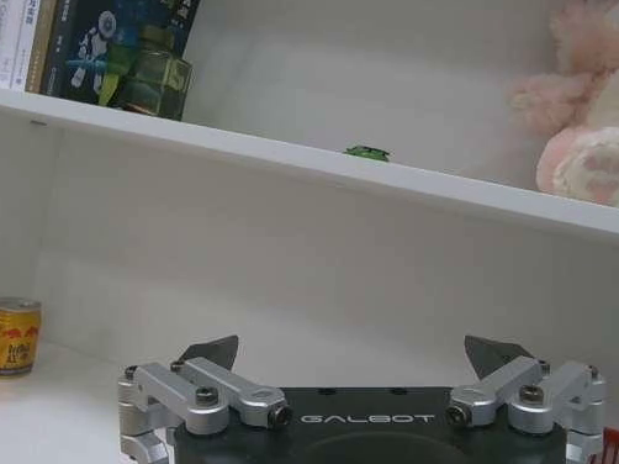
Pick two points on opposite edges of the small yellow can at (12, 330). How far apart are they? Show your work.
Physical size ~ 9.7 cm
Endpoints: (5, 375), (18, 297)
Size in pixels = sqrt((18 - 5)**2 + (375 - 297)**2) = 79 px
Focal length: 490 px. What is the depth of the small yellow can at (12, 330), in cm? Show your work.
Depth = focal length * physical size / size in pixels = 490 * 9.7 / 79 = 60.2 cm
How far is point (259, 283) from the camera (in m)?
0.673
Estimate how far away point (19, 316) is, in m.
0.600
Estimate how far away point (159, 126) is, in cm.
43.8
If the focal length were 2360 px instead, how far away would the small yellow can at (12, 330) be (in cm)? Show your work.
Depth = focal length * physical size / size in pixels = 2360 * 9.7 / 79 = 289.8 cm
